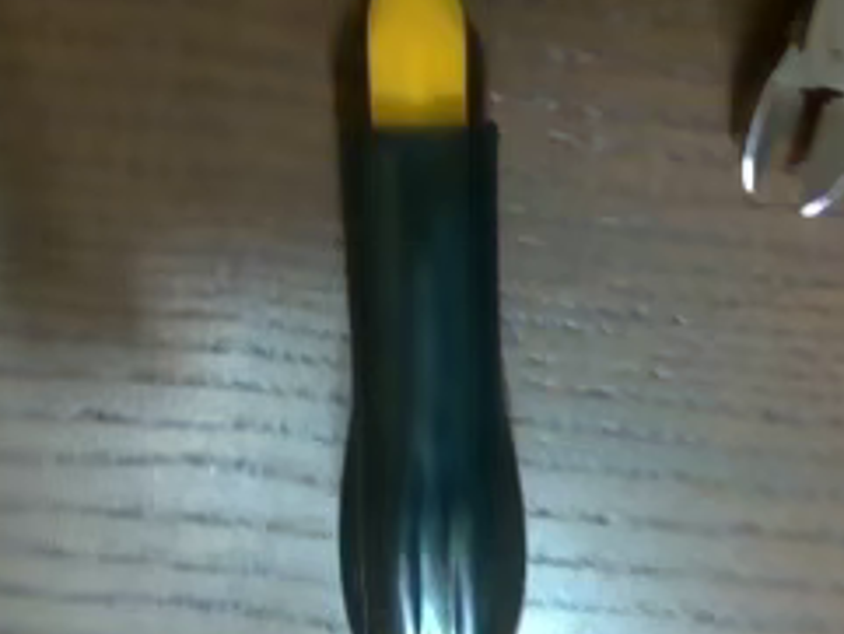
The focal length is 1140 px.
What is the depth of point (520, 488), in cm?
14.6
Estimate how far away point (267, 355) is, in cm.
14.8
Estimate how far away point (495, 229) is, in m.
0.14
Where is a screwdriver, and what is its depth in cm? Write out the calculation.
Pixel: (432, 474)
Edge pixels: (348, 243), (495, 243)
Size in pixels = 495 - 348 = 147 px
Actual size ≈ 1.7 cm
Distance = focal length × actual size / size in pixels = 1140 × 1.7 / 147 = 13.2 cm
